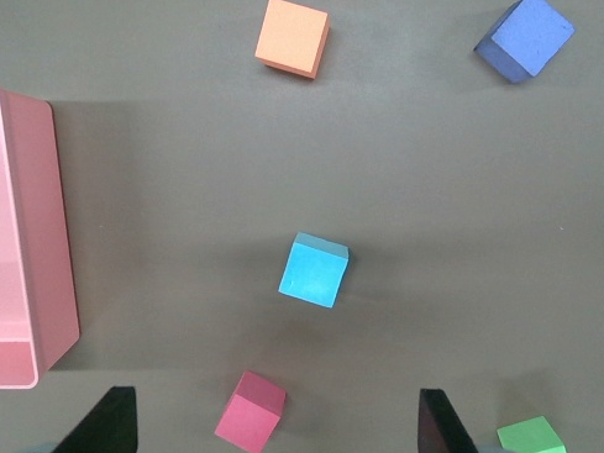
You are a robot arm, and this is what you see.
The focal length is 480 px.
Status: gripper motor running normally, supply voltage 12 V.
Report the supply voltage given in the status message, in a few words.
12 V

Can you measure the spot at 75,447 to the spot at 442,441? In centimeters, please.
9.1

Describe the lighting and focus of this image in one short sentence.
The lighting is soft and even, and the objects are mostly in clear focus.

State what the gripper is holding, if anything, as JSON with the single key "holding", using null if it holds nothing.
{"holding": null}

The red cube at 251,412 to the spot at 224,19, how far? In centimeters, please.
44.7

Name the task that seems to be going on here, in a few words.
Picking up coloured blocks

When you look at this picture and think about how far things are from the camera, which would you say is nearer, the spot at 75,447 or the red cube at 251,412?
spot at 75,447

